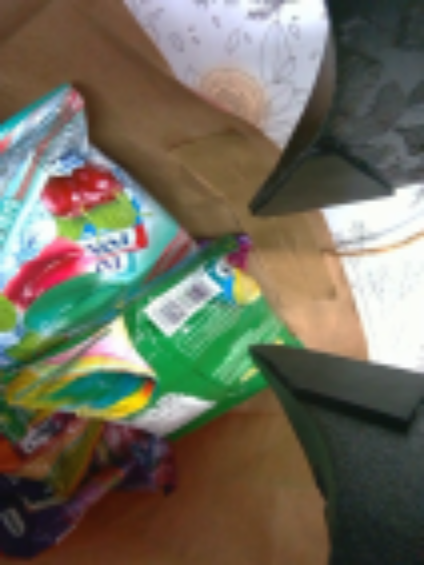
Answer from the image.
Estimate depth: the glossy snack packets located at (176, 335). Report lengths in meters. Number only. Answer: 0.170
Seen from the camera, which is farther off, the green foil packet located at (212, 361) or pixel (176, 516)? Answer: pixel (176, 516)
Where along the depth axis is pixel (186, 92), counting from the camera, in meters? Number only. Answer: 0.142
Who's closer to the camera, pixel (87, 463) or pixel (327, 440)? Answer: pixel (327, 440)
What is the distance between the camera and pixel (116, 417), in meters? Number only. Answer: 0.192
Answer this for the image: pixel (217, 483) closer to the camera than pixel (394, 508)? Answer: No
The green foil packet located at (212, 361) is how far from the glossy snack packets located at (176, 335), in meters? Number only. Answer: 0.038
